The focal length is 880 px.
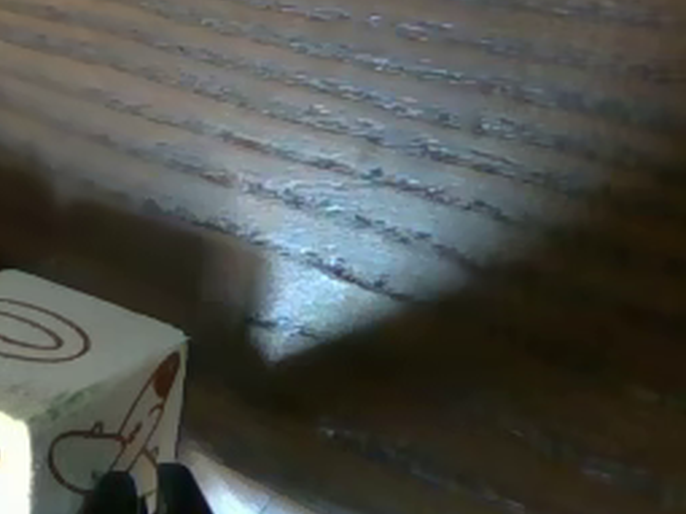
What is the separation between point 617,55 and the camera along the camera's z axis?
8.2cm

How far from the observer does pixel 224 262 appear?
0.325 ft

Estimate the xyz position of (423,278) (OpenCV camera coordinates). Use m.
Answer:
(0.007, 0.002, 0.092)

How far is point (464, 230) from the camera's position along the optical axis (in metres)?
0.090

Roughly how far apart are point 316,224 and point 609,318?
29 millimetres

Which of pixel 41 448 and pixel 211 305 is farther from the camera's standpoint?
pixel 211 305

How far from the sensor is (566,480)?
93 millimetres

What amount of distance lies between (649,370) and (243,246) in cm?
4.1

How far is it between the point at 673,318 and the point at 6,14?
7.9cm

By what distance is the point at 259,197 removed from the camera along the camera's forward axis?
96mm

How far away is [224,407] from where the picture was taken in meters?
0.104

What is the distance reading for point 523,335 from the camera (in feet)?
0.297

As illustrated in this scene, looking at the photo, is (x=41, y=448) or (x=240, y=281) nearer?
(x=41, y=448)

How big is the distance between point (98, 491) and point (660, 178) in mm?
58

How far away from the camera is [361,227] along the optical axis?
93mm

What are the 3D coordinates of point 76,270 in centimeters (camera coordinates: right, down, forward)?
(-3.3, 0.2, 10.7)

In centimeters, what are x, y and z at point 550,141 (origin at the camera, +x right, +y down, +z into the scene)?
(1.8, -1.1, 8.5)

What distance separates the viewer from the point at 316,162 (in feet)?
0.306
